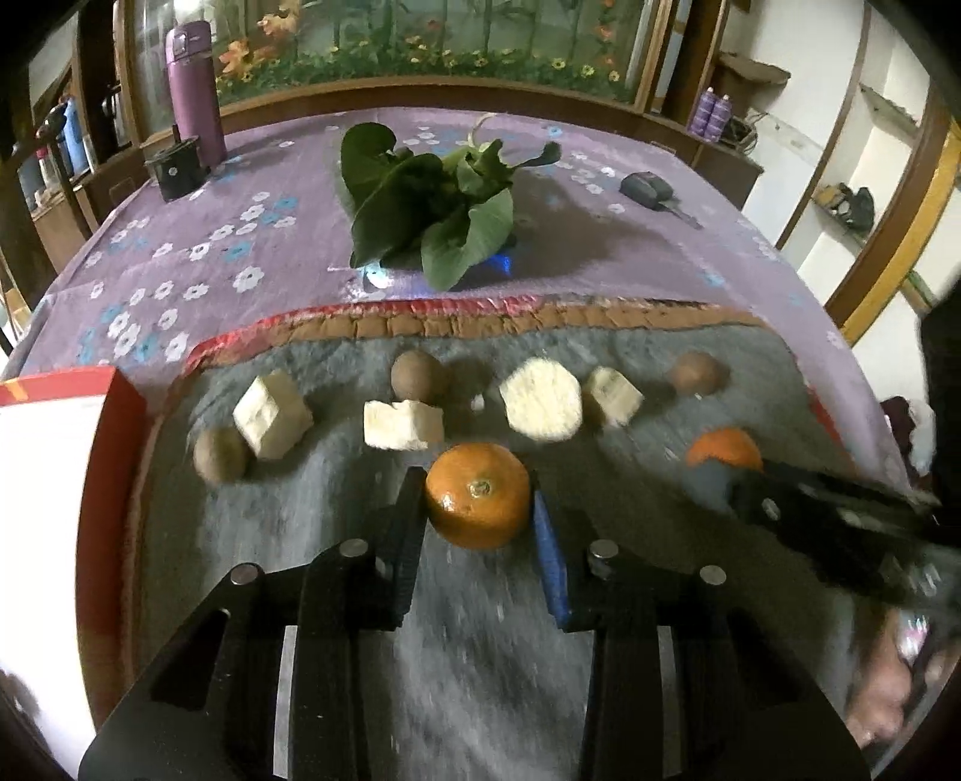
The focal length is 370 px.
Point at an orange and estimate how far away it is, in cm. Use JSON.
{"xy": [479, 503], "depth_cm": 10.2}
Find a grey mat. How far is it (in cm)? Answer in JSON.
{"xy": [481, 631], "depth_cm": 10.5}
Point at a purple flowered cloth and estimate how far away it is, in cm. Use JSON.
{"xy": [241, 241], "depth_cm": 22.5}
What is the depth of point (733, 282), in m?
0.256
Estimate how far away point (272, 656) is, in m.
0.050
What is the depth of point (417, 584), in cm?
11.3
